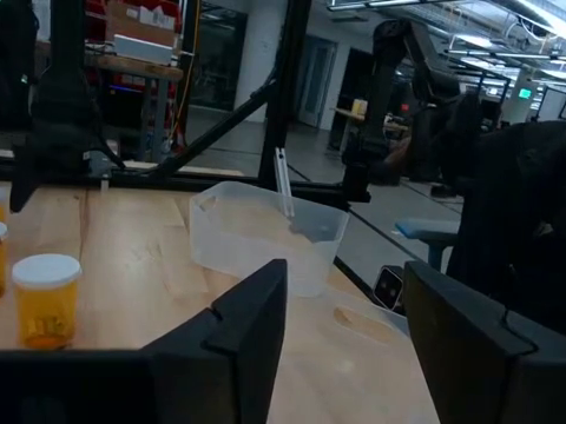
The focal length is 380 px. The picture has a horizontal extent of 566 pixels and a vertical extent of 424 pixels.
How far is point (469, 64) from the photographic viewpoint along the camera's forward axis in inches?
181.50

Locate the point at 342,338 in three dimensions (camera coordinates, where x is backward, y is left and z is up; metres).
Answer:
(-0.409, -0.065, -0.138)

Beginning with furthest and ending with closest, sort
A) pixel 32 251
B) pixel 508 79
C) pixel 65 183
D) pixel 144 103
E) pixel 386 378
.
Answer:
pixel 508 79
pixel 144 103
pixel 65 183
pixel 32 251
pixel 386 378

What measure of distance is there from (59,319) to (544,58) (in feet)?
18.519

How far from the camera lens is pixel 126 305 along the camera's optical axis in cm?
39.6

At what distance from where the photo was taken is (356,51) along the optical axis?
476.6cm

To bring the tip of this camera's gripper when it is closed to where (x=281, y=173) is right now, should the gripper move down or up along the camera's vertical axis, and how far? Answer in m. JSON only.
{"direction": "up", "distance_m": 0.096}

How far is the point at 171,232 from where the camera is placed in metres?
0.575

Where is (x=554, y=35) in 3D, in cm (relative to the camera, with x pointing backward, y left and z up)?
(-435.6, -331.8, 216.0)

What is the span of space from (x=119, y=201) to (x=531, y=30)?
5470 millimetres

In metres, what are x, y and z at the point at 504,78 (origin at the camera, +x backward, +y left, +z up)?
(-4.323, -2.639, 1.602)

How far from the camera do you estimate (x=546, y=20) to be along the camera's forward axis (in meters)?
4.158

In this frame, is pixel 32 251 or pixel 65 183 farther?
pixel 65 183

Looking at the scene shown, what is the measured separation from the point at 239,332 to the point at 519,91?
5261mm

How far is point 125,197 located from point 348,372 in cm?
48.3

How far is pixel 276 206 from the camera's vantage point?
1.902 feet

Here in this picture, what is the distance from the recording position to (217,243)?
1.591 feet

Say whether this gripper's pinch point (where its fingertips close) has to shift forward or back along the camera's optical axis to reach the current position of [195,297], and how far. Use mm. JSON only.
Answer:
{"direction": "forward", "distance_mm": 325}

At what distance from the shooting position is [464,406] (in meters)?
0.070

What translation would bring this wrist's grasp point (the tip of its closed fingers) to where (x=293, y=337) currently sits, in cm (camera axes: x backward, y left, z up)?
(-28.7, 0.9, -11.0)

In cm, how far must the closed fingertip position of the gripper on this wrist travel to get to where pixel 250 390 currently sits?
4.8

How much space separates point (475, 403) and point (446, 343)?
0.043ft

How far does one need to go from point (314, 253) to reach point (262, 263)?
6.7cm

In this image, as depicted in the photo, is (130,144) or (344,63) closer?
(130,144)

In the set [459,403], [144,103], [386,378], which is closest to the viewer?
[459,403]

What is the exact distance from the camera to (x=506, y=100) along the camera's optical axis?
4331mm

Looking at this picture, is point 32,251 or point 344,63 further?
point 344,63
